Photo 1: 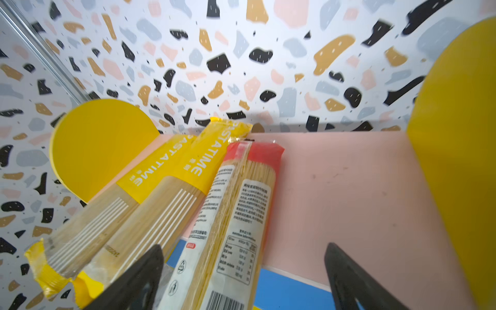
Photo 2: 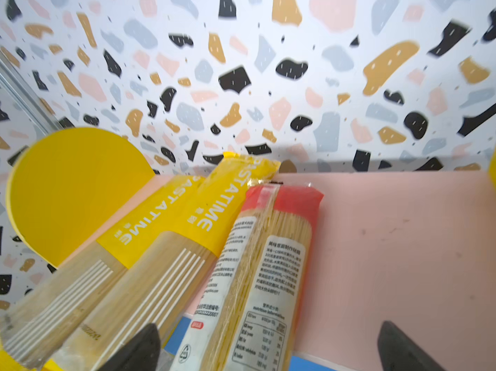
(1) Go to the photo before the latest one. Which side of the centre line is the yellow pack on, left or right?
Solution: left
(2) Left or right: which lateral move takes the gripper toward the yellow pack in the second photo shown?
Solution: left
